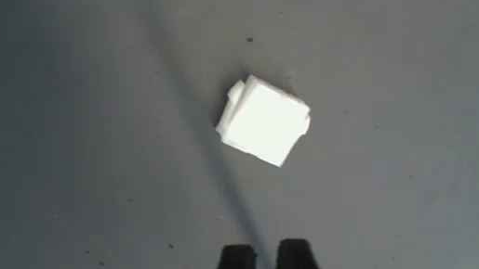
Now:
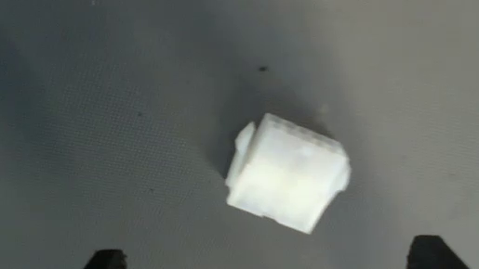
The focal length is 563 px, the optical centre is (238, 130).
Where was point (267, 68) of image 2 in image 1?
[253, 39]
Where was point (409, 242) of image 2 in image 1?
[346, 179]
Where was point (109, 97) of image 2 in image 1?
[132, 57]
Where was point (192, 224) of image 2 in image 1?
[186, 164]
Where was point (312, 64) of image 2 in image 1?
[285, 38]
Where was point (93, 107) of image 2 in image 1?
[119, 65]
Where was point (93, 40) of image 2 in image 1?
[125, 11]
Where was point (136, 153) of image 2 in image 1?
[148, 104]
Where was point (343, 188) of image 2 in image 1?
[305, 133]
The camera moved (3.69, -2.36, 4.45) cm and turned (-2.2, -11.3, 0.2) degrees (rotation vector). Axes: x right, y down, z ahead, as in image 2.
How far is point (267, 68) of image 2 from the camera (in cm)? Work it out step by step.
Same point in image 1: (253, 39)
Lens distortion: small
Without the rotation = (253, 39) rotated by (2.2, 11.3, -0.2) degrees = (366, 14)
Disparity in x = 366 - 267 = 99 px
Pixels from centre = 366 - 238 = 128 px
Depth = (focal length * move right - pixels from centre * move ahead) / disparity = (563 * 3.69 - 128 * 4.45) / 99 = (2077.47 - 569.6) / 99 = 1507.87 / 99 = 15.2 cm
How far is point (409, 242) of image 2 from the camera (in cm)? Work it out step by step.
Same point in image 1: (346, 179)
Lens distortion: small
Without the rotation = (346, 179) rotated by (2.2, 11.3, -0.2) degrees = (467, 159)
Disparity in y = 159 - 242 = -83 px
Pixels from centre = 159 - 130 = 29 px
Depth = (focal length * move down - pixels from centre * move ahead) / disparity = (563 * (-2.36) - 29 * 4.45) / (-83) = (-1328.68 - 129.05) / (-83) = -1457.73 / (-83) = 17.6 cm
